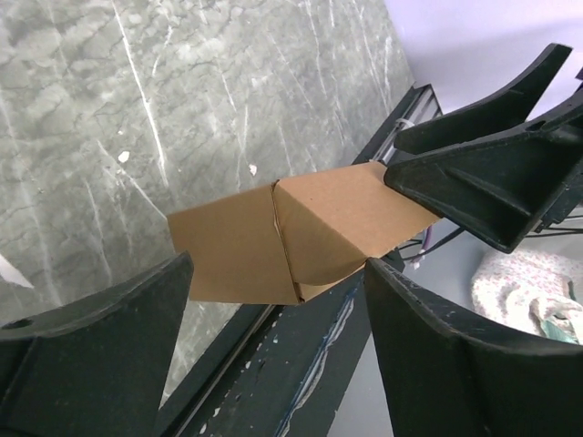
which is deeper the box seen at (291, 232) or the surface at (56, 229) surface at (56, 229)
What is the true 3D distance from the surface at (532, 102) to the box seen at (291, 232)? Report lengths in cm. 20.4
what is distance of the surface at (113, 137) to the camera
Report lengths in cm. 21.7
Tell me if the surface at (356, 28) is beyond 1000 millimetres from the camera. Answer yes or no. no
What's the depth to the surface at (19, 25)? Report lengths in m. 0.189
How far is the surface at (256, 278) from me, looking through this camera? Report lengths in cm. 18.3
